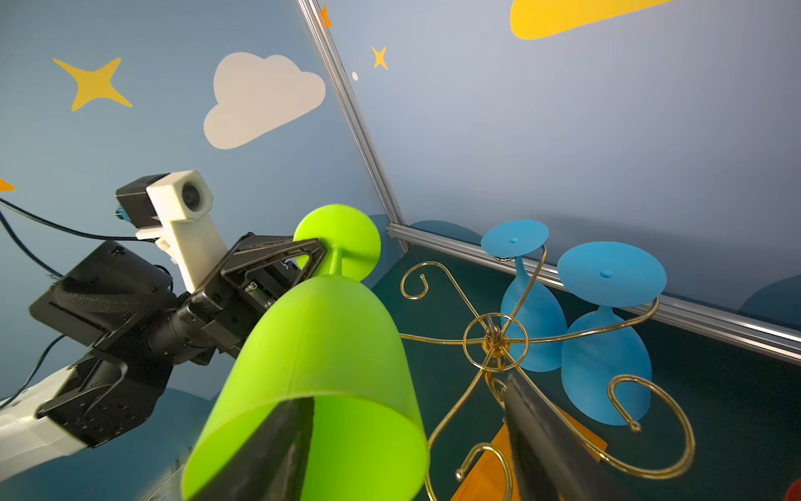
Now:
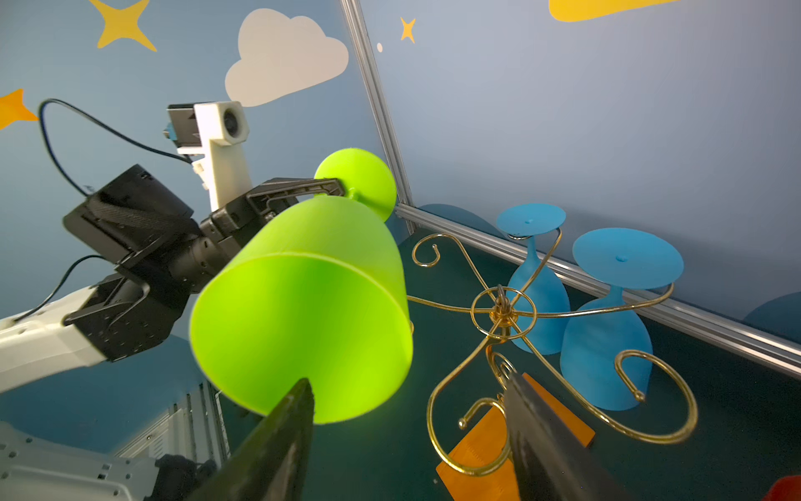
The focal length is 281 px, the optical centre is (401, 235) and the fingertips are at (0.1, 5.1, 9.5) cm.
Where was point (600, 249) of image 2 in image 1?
[584, 267]
